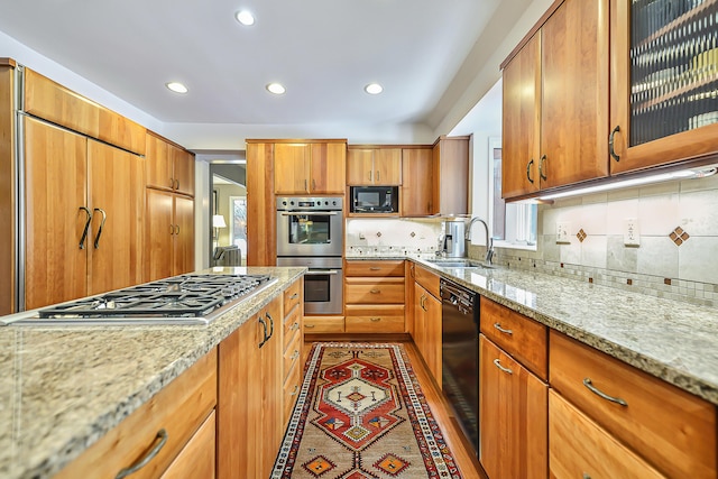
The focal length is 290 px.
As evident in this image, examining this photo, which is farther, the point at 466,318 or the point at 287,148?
the point at 287,148

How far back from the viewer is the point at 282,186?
332 centimetres

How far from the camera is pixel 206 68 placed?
96.7 inches

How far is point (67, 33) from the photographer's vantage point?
81.0 inches

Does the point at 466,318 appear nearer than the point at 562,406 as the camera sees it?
No

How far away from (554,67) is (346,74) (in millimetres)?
1707

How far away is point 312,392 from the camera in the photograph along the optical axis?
2139 millimetres

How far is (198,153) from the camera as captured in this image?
3682mm

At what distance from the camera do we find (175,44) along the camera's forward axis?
214 cm

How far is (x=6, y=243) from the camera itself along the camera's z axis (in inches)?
64.7

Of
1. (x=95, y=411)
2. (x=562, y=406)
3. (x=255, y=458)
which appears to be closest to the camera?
(x=95, y=411)

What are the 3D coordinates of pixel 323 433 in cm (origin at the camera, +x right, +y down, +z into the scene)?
(-21, 113, 171)

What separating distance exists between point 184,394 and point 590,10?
5.77 feet

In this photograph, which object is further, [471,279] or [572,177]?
[471,279]

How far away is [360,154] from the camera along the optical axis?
137 inches

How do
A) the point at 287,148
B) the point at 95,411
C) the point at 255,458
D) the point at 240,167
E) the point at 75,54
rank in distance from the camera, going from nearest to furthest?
1. the point at 95,411
2. the point at 255,458
3. the point at 75,54
4. the point at 287,148
5. the point at 240,167

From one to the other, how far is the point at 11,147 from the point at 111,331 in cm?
177

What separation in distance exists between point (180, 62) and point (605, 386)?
10.4 ft

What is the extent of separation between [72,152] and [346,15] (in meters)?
2.02

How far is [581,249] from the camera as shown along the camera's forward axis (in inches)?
59.0

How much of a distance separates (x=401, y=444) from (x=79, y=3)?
3236 mm

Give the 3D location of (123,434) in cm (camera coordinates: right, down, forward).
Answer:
(-37, 30, 46)

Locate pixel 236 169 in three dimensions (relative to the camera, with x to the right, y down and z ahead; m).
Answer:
(-2.53, -1.43, 6.03)
